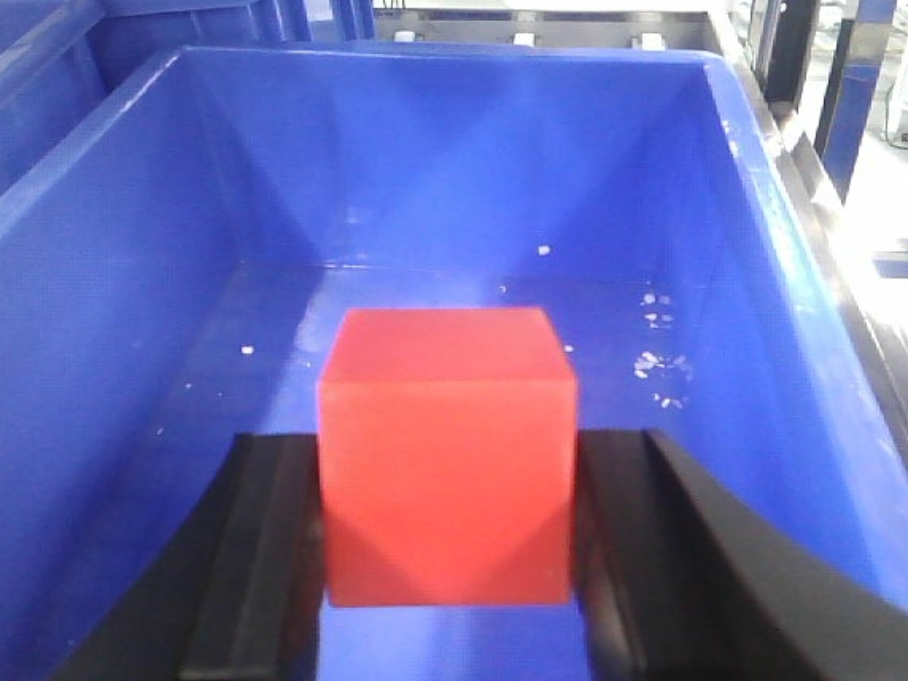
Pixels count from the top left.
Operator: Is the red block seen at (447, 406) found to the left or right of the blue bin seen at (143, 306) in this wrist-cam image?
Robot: right
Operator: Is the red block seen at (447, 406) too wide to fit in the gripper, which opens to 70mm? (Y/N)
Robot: N
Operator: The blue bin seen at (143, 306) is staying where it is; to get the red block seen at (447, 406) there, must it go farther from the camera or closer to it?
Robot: farther
